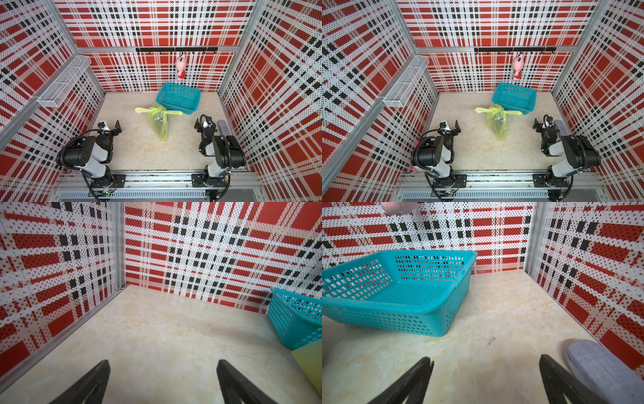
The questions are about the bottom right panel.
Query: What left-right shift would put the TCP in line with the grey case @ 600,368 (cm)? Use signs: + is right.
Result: 15.7
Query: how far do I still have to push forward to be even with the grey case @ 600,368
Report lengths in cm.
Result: 3.8
